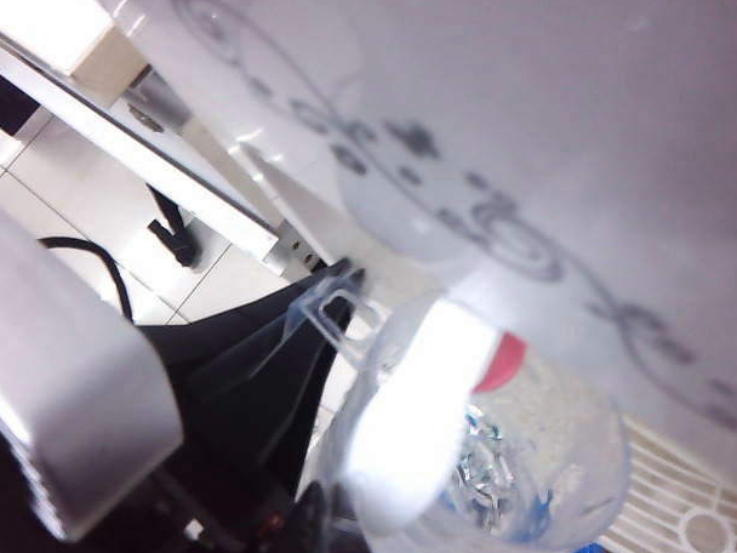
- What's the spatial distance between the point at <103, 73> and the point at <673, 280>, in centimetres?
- 25.3 cm
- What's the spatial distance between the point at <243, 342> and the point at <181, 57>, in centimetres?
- 9.4 cm
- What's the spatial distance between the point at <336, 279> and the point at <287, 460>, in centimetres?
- 5.6 cm
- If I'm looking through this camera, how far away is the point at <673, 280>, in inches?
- 1.8 in
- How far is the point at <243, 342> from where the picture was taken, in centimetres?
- 16.4 cm
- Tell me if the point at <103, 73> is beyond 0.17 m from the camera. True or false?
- true
